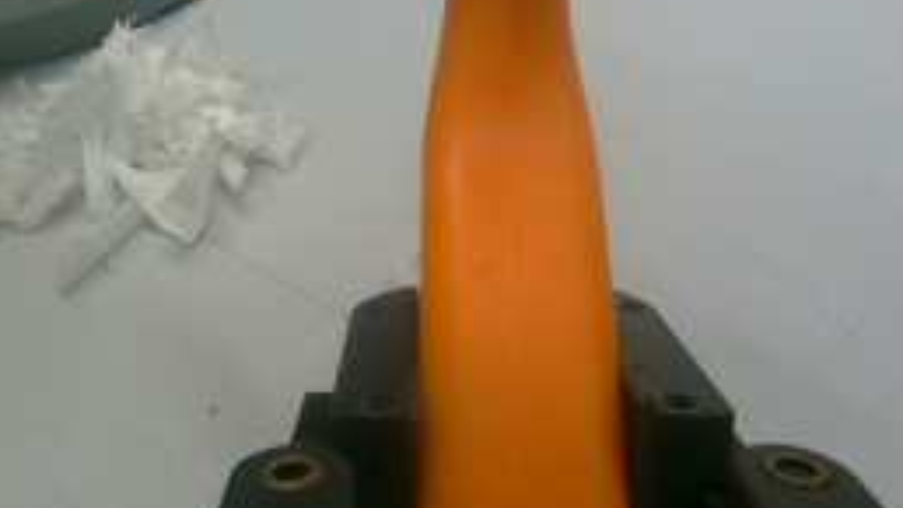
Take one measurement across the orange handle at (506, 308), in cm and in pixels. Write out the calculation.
True span ~ 2.1 cm
Edge pixels: (423, 311), (609, 306)
Span in pixels = sqrt((609 - 423)**2 + (311 - 306)**2) = 186 px
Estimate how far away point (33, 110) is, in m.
0.365
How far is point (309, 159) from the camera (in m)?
0.296
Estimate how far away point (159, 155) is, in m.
0.295
